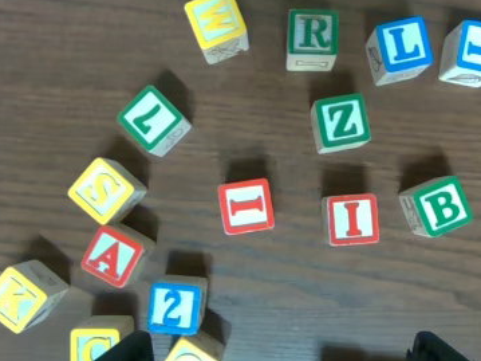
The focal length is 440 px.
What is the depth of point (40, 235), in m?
0.289
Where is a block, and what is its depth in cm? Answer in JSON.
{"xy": [20, 301], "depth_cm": 25.9}
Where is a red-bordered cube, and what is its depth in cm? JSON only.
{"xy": [243, 196], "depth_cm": 26.2}
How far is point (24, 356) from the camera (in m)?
0.289
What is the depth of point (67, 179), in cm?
28.9
